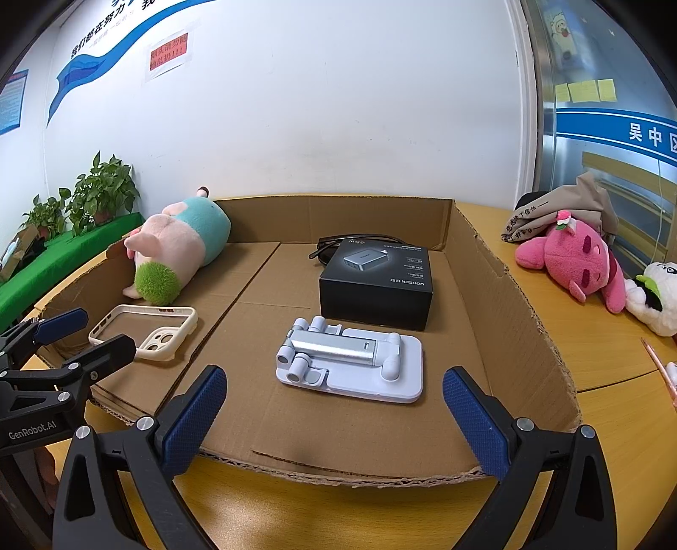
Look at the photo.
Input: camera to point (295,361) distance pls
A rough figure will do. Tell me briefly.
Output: Approximately 179 mm.
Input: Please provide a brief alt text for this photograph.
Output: A robotic gripper reaches toward a shallow cardboard box that holds several items, including a plush toy and a phone case.
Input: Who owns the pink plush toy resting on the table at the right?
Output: The photograph does not indicate who owns the pink plush toy, so I cannot tell.
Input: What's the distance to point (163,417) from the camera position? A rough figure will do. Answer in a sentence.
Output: That's 61 mm.
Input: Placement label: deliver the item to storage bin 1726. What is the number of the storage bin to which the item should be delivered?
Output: The item should be delivered to storage bin 1726.
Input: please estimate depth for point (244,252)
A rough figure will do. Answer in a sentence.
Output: It's about 399 mm away.
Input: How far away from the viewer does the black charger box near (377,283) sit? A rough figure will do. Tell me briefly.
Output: Approximately 225 mm.
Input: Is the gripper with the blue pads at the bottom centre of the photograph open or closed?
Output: The gripper is open, as its two blue-padded fingers are spread widely apart.
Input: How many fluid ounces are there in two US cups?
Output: Two US cups contain 16 US fluid ounces.
